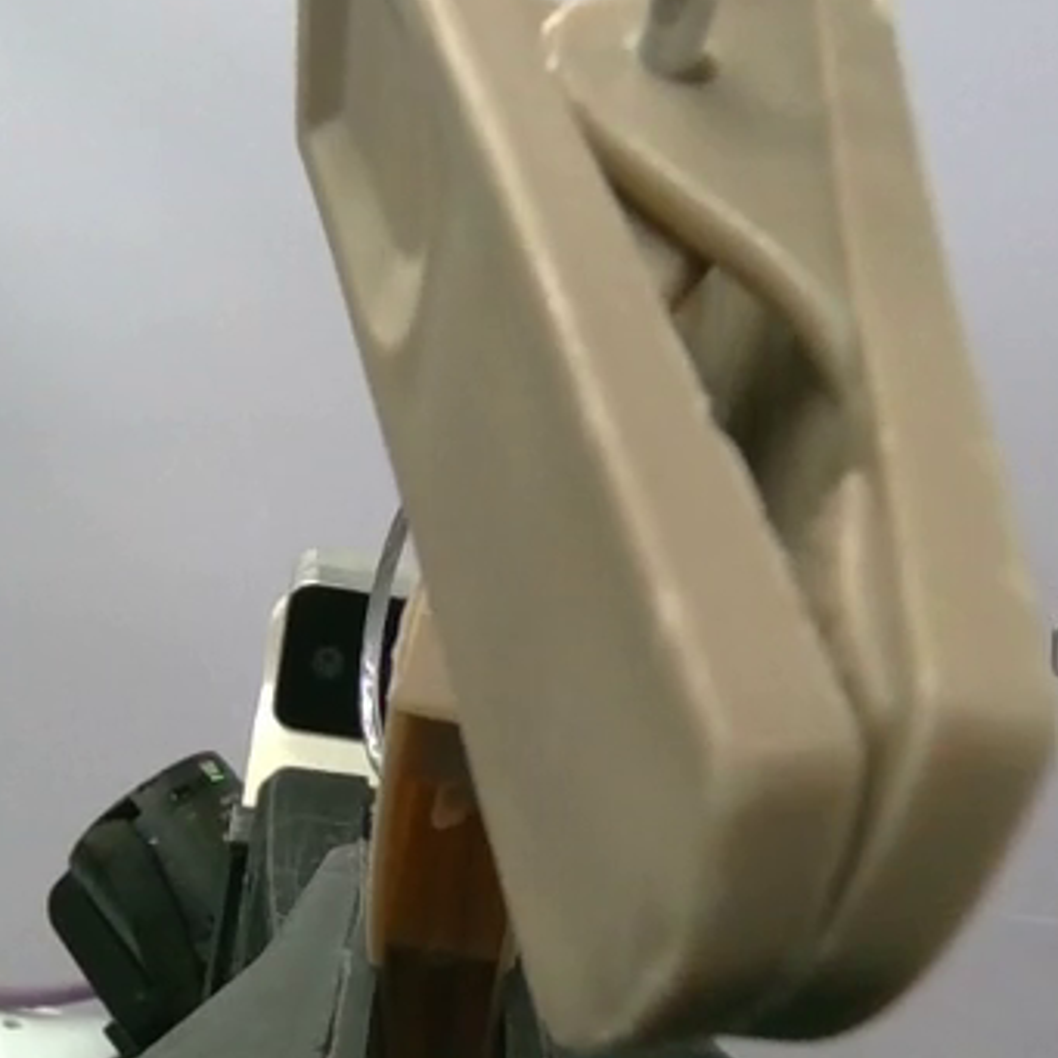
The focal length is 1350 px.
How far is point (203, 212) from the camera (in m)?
0.701
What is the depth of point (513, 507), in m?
0.066
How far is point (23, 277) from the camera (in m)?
0.713
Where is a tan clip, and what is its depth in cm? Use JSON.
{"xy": [634, 243], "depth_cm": 6.4}
